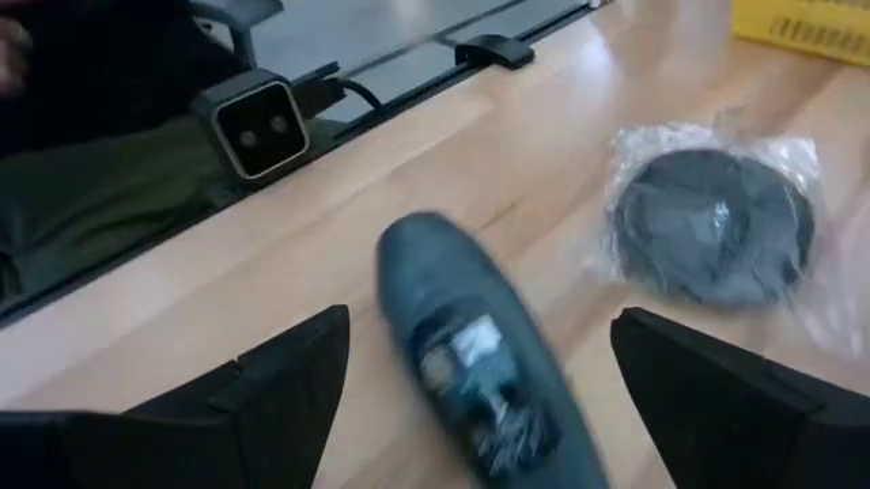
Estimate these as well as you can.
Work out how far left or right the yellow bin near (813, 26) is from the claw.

23.9 cm right

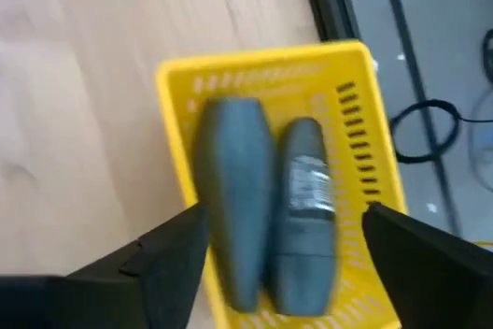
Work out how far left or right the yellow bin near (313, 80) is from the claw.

2.2 cm right

